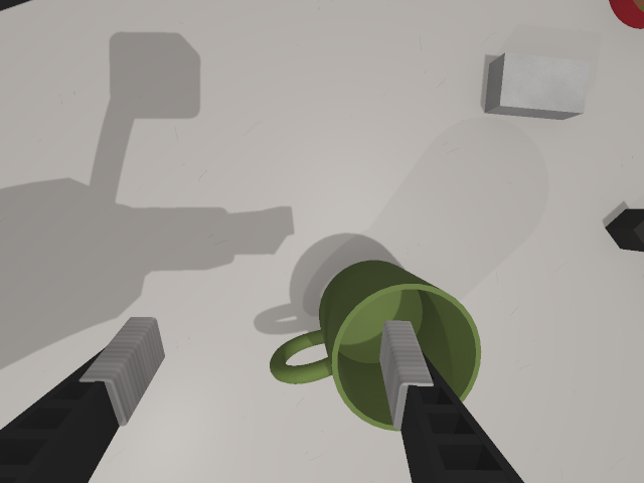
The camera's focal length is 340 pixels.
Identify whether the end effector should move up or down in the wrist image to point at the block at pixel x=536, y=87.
Up
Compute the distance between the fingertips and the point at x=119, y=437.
Around 0.221 metres
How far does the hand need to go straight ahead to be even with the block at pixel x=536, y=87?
Around 0.168 metres
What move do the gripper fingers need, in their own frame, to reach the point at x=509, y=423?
0.174 metres right; 0.176 metres down; 0.101 metres forward
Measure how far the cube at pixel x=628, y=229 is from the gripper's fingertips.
Around 0.286 metres
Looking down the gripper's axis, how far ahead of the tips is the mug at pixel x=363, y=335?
Around 0.112 metres
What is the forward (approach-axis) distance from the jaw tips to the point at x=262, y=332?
Around 0.111 metres
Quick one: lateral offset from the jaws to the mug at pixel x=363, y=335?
0.049 metres right
